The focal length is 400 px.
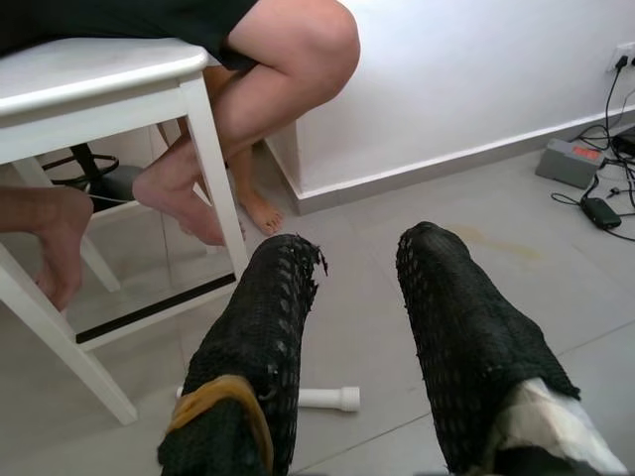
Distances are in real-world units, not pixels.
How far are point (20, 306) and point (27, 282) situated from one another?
0.036m

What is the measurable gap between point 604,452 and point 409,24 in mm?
1062

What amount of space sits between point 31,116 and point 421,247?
48.0cm

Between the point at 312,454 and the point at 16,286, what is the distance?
57.1cm

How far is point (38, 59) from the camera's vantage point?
477 millimetres

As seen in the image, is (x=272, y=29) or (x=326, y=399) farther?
(x=326, y=399)

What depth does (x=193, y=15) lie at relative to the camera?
0.485 meters

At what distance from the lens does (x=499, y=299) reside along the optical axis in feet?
0.224

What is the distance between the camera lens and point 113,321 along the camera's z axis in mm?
675

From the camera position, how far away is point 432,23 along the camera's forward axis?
98.5 cm

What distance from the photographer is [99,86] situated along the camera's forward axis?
428 millimetres

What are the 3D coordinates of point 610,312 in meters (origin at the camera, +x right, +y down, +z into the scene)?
(0.692, 0.195, 0.941)

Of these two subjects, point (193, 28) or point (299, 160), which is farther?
point (299, 160)

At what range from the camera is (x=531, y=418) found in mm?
63

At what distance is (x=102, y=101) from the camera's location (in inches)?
17.54

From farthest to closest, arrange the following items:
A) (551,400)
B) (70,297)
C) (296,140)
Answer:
1. (296,140)
2. (70,297)
3. (551,400)

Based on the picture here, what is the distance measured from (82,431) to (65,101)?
2.322ft

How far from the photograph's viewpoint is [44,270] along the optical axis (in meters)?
0.666

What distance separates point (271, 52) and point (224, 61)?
0.064 metres

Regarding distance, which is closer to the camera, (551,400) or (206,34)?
(551,400)

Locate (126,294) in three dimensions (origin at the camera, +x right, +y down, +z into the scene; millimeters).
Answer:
(-490, 165, 1041)

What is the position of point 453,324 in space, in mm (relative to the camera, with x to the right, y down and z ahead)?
(23, 16, 66)

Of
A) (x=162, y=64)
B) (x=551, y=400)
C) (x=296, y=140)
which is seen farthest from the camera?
(x=296, y=140)
